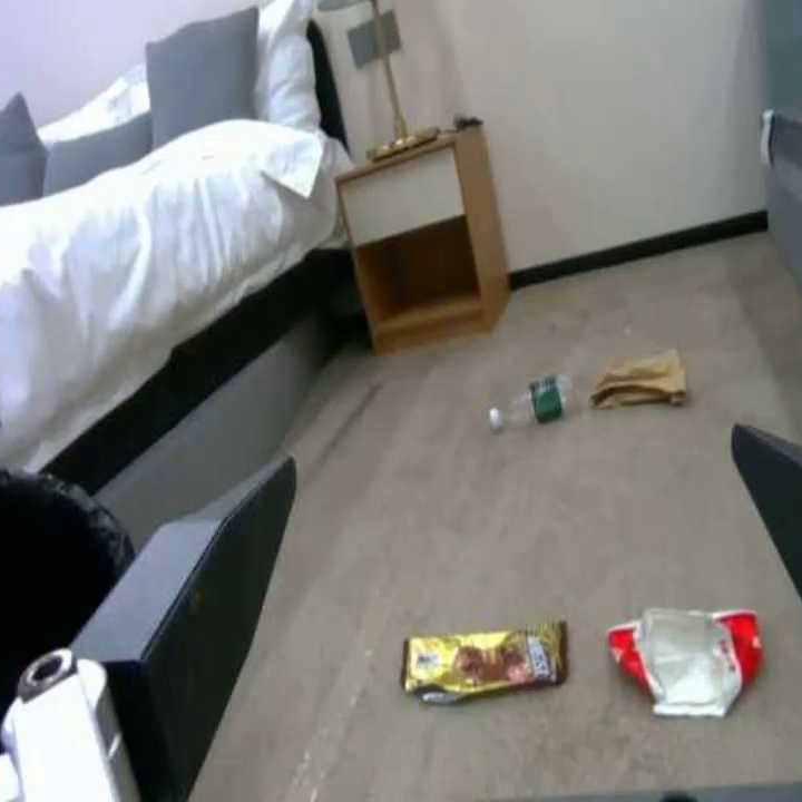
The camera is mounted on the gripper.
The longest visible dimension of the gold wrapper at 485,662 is 20 cm.
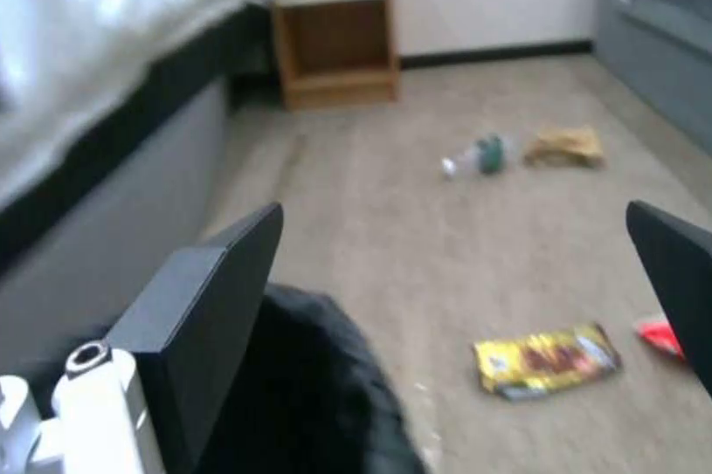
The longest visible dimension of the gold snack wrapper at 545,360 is 20 cm.
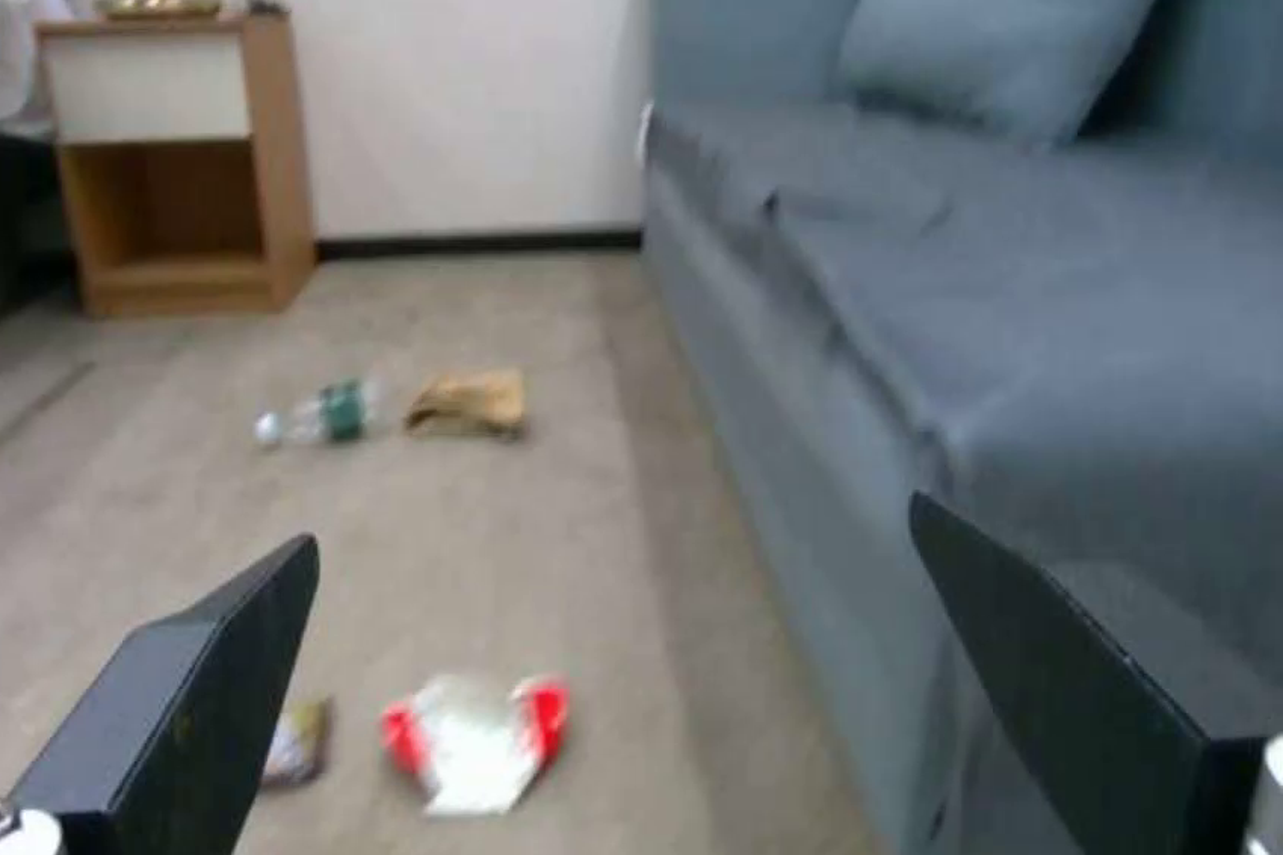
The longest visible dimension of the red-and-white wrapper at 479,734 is 15 cm.
